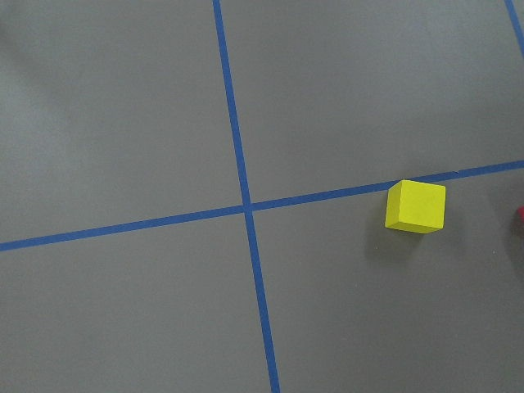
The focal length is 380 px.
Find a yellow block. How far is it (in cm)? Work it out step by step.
Position in the image: (415, 206)
Endpoints: (387, 204), (445, 210)
Apparent size = sqrt((445 - 387)^2 + (210 - 204)^2) = 58 px
Actual size ≈ 6.5 cm
Depth = focal length * actual size / apparent size = 380 * 6.5 / 58 = 42.6 cm
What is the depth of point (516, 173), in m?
0.48
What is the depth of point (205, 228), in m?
0.47
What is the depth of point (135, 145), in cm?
49.6
